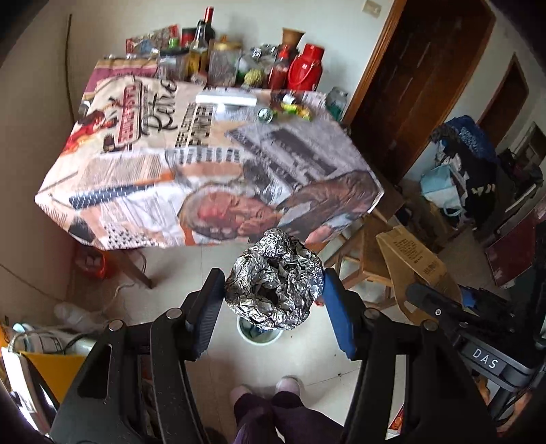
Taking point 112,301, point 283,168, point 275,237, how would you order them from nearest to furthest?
point 275,237 < point 283,168 < point 112,301

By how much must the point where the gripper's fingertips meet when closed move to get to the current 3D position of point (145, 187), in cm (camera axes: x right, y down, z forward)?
(-21.0, -8.8, 16.7)

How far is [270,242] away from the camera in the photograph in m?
0.116

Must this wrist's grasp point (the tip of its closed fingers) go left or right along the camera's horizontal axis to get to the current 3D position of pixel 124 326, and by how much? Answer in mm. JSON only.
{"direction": "left", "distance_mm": 59}

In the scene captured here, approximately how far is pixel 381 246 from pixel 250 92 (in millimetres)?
614

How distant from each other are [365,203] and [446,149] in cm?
131.6

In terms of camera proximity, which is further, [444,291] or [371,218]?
[371,218]

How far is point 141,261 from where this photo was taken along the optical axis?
0.894 metres

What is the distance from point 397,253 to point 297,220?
0.295 meters

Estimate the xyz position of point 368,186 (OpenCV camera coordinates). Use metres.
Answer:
(0.202, -0.070, 0.410)

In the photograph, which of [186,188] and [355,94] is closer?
[186,188]

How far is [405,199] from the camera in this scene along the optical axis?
1.543 meters

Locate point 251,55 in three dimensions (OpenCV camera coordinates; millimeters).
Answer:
(-90, -669, 661)

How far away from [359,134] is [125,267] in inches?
85.49

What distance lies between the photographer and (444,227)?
1.091 metres

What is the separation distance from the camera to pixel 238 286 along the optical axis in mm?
106

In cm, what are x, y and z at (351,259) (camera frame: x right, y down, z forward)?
(39.6, 20.0, 100.0)

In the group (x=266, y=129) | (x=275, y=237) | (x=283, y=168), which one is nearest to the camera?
(x=275, y=237)

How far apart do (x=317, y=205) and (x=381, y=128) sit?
1744mm

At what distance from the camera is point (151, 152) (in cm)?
34.4

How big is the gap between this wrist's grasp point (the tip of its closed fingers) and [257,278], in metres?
0.024

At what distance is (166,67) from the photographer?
0.422 m

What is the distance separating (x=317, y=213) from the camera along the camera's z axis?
0.433 m

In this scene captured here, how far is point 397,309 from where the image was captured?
1041 millimetres

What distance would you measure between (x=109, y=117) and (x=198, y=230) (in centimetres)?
40.9

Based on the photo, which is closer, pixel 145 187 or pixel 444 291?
pixel 444 291

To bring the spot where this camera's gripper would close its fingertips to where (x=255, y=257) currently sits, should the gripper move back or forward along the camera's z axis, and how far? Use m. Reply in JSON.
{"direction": "back", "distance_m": 0.019}
